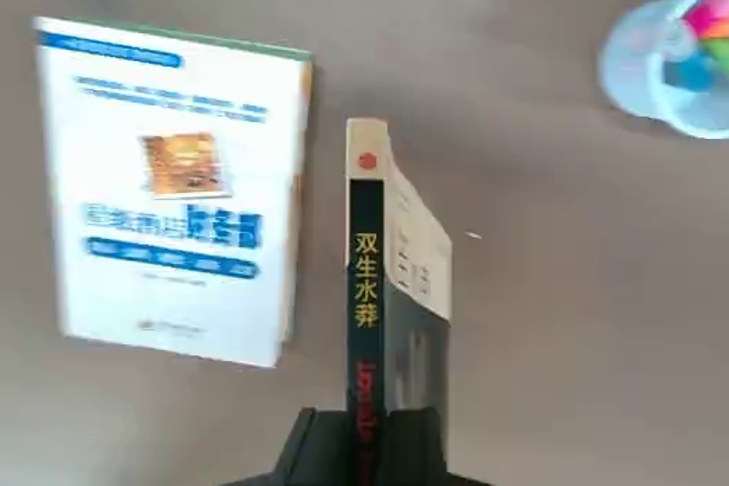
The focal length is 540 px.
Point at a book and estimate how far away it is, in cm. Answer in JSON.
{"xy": [174, 129], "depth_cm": 37.1}
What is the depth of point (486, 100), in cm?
40.9
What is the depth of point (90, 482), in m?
0.548
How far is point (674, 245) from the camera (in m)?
0.453
